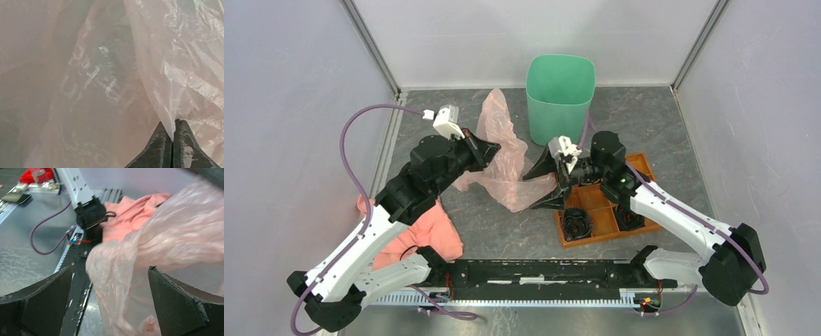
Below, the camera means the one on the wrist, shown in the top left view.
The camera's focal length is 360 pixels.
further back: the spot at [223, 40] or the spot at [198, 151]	the spot at [223, 40]
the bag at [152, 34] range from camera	13.3 cm
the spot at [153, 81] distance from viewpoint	13.3 cm
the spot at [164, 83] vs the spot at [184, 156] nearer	the spot at [184, 156]
